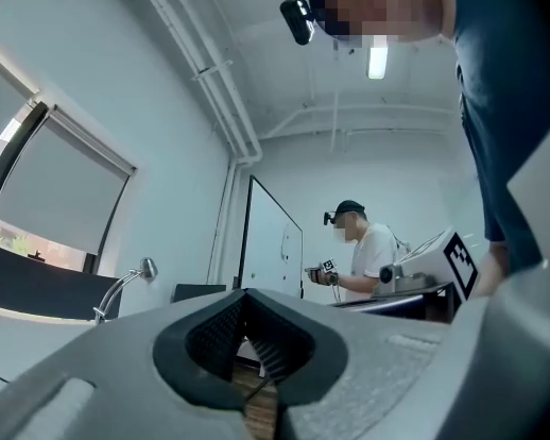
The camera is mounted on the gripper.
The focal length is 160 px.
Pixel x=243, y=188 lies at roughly 2.283 metres from the camera.
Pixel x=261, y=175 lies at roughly 2.403 metres from the camera.
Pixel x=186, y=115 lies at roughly 1.239 metres from the camera.
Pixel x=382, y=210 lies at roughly 1.958 metres from the camera.
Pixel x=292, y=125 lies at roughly 2.331 metres from the camera.
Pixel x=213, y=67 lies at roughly 1.024 metres from the camera.
